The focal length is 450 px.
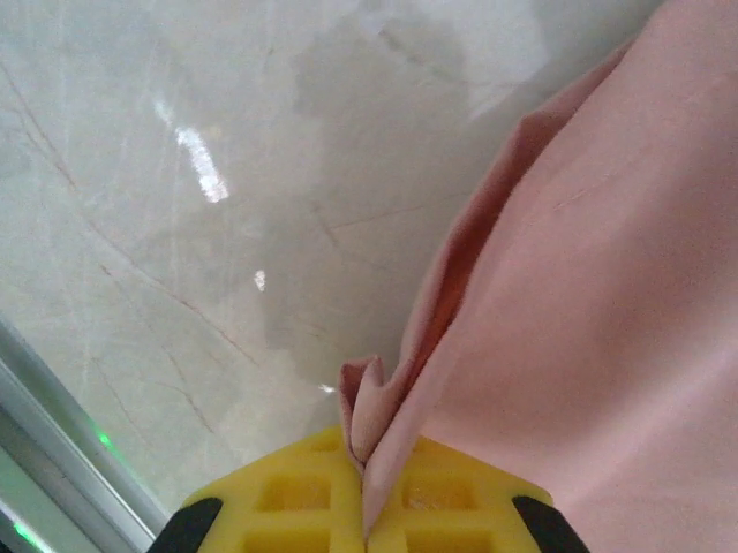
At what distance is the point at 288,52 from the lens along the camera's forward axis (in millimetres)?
76

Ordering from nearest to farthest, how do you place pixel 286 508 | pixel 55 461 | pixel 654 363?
1. pixel 286 508
2. pixel 654 363
3. pixel 55 461

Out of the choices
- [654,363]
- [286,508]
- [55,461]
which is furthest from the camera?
[55,461]

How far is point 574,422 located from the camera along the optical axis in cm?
9.9

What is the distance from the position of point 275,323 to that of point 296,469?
0.033 metres

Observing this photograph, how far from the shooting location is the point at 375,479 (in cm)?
6.6

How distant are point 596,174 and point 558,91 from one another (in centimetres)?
1.7

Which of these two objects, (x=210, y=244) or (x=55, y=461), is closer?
(x=210, y=244)

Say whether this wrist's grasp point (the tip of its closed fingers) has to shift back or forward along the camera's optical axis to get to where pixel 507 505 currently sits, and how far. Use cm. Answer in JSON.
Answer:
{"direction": "back", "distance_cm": 3.2}

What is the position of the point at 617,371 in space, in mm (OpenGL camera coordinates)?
(54, -20, -95)

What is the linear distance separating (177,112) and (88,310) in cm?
4.7

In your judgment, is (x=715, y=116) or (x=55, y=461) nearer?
(x=715, y=116)

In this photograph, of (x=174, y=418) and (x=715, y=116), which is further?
(x=174, y=418)

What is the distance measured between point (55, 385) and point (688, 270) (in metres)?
0.139

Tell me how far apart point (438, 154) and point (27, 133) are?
76 millimetres

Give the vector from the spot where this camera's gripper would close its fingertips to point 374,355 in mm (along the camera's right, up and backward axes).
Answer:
(2, 19, -5)

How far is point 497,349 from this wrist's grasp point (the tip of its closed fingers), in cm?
3.4

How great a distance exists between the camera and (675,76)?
75 mm

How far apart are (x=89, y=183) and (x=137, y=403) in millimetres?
51

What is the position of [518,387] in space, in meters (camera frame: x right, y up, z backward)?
(0.034, -0.024, -0.097)

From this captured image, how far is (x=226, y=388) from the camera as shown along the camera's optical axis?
4.03 inches

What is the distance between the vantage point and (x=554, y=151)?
78 millimetres

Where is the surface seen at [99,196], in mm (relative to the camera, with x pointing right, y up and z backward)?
(-51, 16, -87)

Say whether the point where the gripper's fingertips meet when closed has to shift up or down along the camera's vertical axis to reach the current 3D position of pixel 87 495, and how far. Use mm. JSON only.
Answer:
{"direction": "down", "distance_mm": 24}

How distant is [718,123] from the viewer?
77 mm

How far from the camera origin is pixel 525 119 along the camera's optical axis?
0.256 feet

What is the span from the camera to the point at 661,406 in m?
0.097
